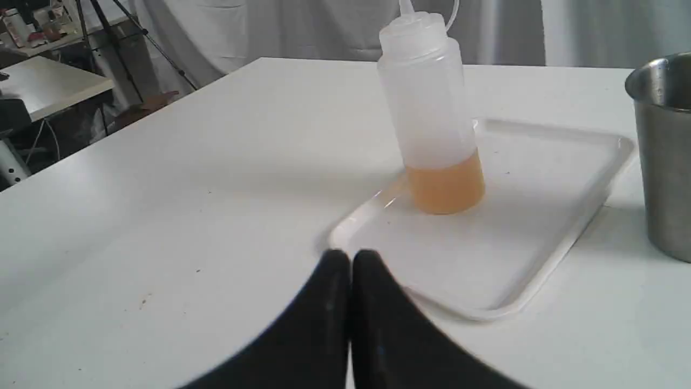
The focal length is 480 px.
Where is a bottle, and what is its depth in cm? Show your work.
Position in the image: (421, 65)
Endpoints: (390, 113), (465, 99)
Size in pixels = √((465 − 390)² + (113 − 99)²) = 76 px
True size ≈ 6.3 cm
Depth = focal length × true size / size in pixels = 480 × 6.3 / 76 = 39.8 cm
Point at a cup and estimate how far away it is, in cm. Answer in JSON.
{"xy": [658, 82], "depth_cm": 33.6}
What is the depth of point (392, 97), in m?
0.410
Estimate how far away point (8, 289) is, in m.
0.518
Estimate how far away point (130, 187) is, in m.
0.684
